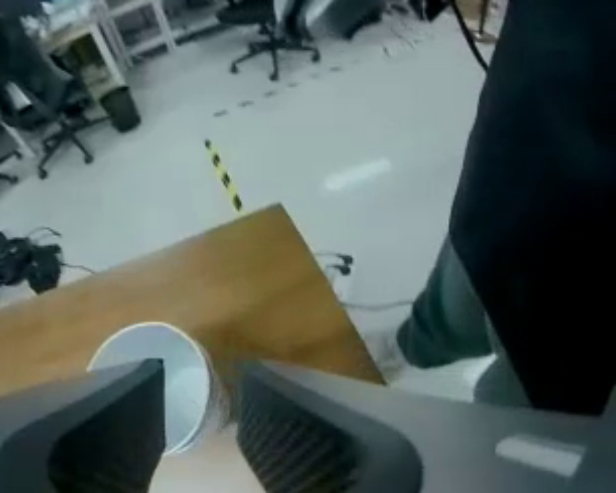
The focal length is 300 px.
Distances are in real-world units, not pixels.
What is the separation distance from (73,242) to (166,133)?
0.90m

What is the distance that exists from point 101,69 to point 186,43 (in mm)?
1022

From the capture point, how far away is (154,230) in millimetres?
1276

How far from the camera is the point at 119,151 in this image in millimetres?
1608

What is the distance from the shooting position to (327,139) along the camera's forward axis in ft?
5.10

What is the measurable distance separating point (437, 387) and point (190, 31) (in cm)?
320.8

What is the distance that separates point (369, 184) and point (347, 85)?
880mm

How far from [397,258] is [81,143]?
6.462ft

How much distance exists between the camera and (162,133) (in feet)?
5.54

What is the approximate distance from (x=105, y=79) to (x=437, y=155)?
2.31 meters

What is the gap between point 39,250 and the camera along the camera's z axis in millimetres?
1123

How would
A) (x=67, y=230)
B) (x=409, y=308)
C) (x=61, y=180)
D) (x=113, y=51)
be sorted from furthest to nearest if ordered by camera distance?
(x=113, y=51) > (x=61, y=180) > (x=67, y=230) > (x=409, y=308)

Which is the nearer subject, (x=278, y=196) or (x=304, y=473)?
(x=304, y=473)

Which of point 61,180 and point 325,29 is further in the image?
point 61,180

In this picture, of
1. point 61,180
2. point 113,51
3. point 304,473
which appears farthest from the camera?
point 113,51

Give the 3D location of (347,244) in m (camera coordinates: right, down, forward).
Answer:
(0.149, -0.007, 1.191)

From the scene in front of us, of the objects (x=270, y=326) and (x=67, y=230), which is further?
(x=67, y=230)

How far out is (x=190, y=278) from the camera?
0.28 meters

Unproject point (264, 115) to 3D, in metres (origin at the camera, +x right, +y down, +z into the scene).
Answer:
(-0.229, -0.780, 1.706)

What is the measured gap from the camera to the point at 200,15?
2.40 metres

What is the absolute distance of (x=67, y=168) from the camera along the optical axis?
1.55m

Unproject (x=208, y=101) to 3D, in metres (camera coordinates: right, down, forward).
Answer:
(-0.640, -0.998, 1.848)

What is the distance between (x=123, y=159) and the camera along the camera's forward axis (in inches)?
61.77
